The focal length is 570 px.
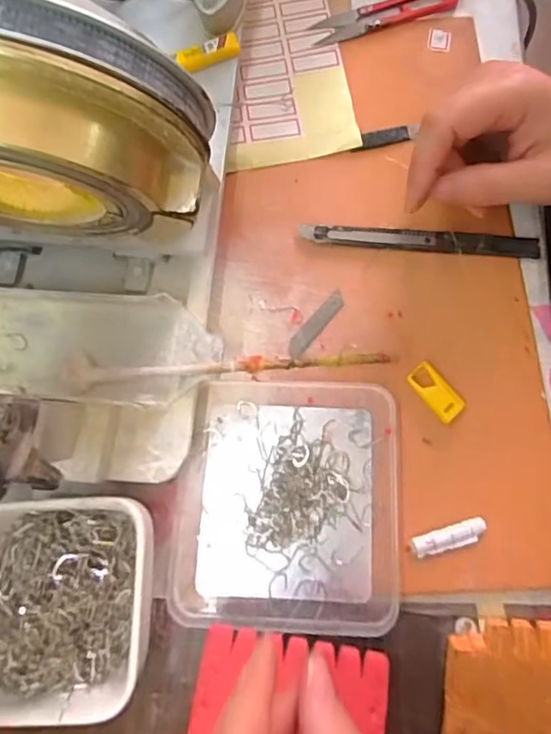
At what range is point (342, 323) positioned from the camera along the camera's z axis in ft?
1.044

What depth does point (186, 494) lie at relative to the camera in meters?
0.319

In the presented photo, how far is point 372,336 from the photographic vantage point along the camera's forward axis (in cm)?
31.6

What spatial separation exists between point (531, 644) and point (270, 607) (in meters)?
0.118

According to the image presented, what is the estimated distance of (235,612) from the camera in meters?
0.318

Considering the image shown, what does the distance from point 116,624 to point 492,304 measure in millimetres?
238

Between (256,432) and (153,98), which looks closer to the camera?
(153,98)

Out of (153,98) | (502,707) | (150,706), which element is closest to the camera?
(153,98)

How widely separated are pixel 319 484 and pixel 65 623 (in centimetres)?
12.3

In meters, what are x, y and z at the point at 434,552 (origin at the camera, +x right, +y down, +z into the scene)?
(0.078, 0.079, 0.304)

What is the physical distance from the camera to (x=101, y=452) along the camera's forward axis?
307mm

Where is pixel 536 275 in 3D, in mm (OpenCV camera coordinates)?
(147, -54, 307)

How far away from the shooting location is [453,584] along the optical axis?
1.003 feet

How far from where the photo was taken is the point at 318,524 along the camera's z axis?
12.33 inches

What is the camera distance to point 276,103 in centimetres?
32.5

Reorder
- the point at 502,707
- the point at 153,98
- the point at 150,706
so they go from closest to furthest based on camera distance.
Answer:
the point at 153,98
the point at 502,707
the point at 150,706

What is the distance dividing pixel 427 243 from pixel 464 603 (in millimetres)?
173

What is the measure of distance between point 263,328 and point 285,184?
0.086 m

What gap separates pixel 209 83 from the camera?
1.011 ft

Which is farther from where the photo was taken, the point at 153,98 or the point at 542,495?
the point at 542,495

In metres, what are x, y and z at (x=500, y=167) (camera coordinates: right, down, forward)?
(0.107, -0.094, 0.244)

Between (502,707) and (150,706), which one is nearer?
(502,707)

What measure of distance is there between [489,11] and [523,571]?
0.318 meters
